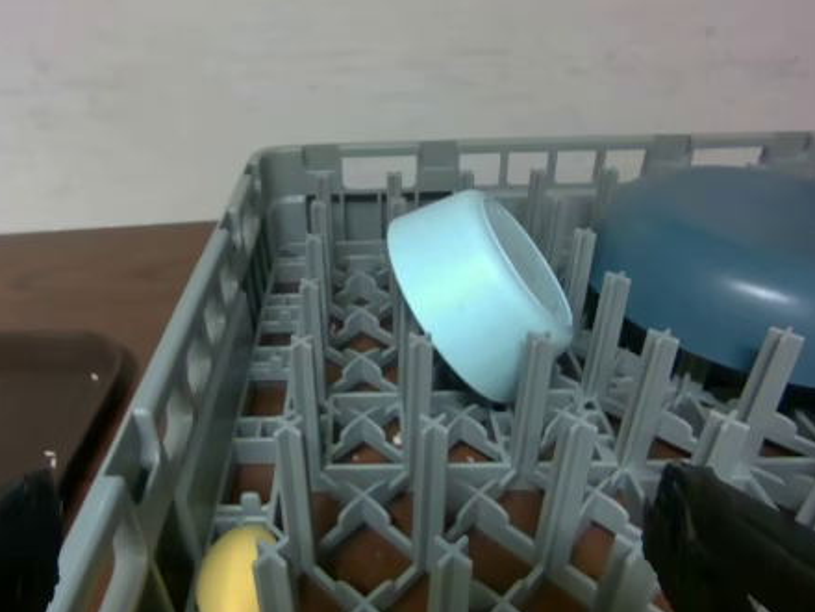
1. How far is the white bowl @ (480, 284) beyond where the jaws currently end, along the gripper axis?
Approximately 7.4 in.
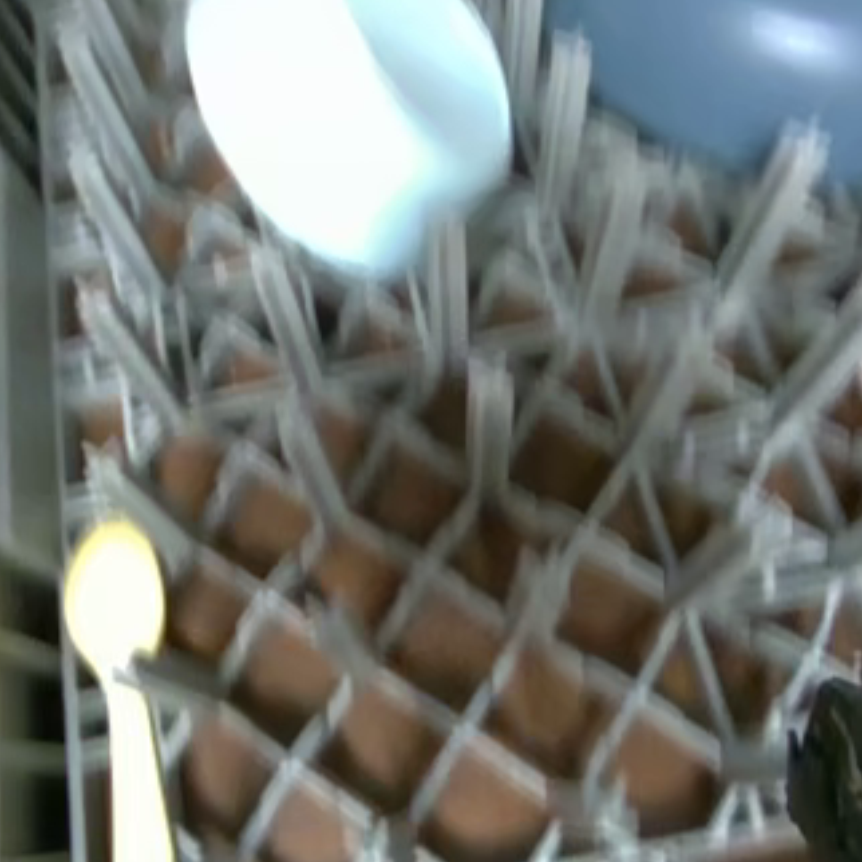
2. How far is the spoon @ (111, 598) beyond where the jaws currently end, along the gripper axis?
Approximately 6.4 in.
